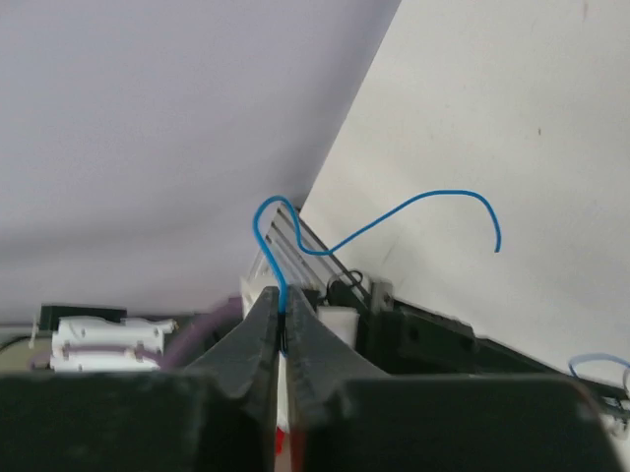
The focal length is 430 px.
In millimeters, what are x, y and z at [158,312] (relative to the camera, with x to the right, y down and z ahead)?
(-301, 146, 795)

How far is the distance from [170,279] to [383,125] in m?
0.46

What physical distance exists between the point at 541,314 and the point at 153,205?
1.775ft

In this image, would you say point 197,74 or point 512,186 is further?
point 197,74

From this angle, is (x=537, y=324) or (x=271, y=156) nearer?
(x=537, y=324)

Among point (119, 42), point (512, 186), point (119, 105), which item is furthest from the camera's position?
point (119, 105)

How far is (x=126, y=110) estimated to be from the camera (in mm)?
552

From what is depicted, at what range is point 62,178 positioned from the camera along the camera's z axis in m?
0.56

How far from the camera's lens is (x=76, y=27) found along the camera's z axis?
47.4 centimetres

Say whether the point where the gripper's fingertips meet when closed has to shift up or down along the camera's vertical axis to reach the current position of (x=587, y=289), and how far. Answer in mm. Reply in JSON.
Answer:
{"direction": "down", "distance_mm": 29}

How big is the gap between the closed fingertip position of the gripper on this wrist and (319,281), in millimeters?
525

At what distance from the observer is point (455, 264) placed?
494mm

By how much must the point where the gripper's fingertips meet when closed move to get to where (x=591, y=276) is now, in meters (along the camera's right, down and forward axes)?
(0.255, 0.017, 0.242)

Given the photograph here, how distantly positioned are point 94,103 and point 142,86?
0.06 m

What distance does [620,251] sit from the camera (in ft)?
1.24

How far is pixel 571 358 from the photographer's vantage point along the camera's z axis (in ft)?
1.29

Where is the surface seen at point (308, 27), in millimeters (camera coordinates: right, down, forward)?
(-11, -302, 614)

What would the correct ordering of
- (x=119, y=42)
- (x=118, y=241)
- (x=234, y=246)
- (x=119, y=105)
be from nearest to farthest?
(x=119, y=42) < (x=119, y=105) < (x=118, y=241) < (x=234, y=246)

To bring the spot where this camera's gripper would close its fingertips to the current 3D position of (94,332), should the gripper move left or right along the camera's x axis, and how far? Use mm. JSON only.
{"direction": "left", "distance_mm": 186}

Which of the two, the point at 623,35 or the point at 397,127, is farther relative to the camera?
the point at 397,127

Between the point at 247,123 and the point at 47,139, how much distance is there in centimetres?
27.6

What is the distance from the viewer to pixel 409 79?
0.58m

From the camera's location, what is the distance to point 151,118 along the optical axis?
573mm

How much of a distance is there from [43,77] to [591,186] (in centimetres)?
59.6

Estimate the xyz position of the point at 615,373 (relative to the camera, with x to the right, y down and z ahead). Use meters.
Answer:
(0.250, 0.115, 0.368)

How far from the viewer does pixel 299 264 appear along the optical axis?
0.71m

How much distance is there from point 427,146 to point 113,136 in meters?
0.42
